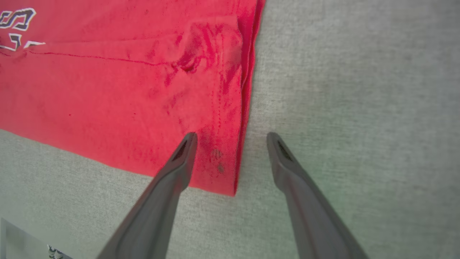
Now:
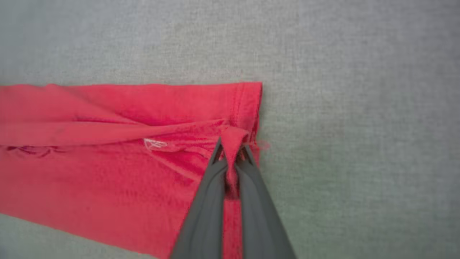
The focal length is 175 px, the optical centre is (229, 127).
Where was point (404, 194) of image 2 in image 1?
[408, 242]
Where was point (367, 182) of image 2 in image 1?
[372, 227]
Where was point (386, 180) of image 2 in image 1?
[393, 227]
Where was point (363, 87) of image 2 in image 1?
[393, 121]
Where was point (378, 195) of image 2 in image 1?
[381, 241]
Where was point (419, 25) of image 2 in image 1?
out of view
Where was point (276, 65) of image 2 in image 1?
[288, 79]
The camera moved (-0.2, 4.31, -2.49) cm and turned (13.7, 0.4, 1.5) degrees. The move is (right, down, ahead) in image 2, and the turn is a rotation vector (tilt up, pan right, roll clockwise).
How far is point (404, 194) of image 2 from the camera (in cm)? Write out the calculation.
Match in image 1: (408, 242)
Lens distortion: too large to triangulate
Depth by eye ≈ 10.0 cm
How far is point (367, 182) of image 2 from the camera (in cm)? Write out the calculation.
Match in image 1: (372, 227)
Lens distortion: too large to triangulate
Depth by eye ≈ 10.6 cm
